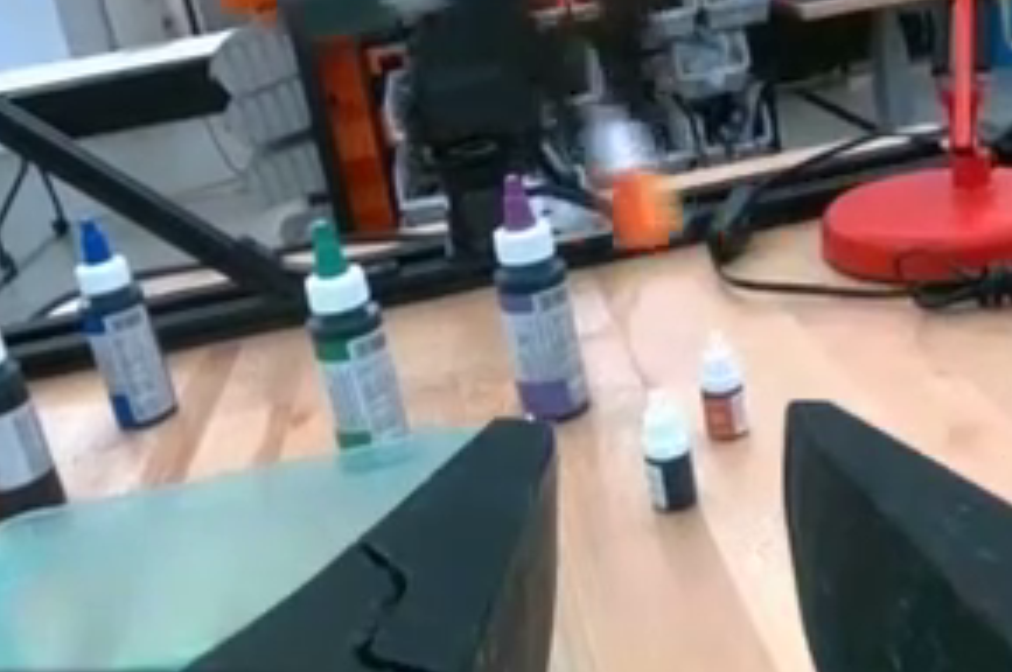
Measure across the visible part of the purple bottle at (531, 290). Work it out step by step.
Real span ≈ 11.8 cm
Opposite edges: (509, 176), (557, 416)
Span in the image = √((557 − 509)² + (416 − 176)²) = 245 px
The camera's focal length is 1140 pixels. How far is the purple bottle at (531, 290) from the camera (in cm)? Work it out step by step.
Distance = focal length × real span / span in the image = 1140 × 11.8 / 245 = 54.9 cm
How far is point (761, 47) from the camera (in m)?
2.278
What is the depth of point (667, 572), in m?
0.412
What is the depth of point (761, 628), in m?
0.372
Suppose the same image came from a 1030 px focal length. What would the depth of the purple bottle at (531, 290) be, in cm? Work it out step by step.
Distance = focal length × real span / span in the image = 1030 × 11.8 / 245 = 49.6 cm
